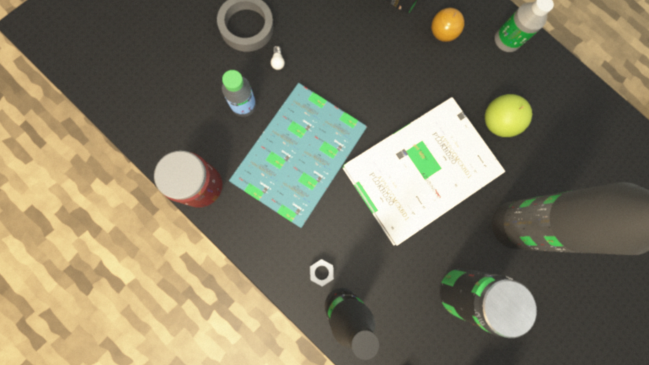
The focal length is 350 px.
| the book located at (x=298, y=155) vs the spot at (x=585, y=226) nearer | the spot at (x=585, y=226) |
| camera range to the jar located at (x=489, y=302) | 480 mm |
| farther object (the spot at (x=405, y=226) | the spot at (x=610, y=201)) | the spot at (x=405, y=226) |
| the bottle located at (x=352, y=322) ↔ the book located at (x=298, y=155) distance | 310 mm |
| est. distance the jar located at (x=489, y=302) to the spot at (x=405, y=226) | 184 mm |
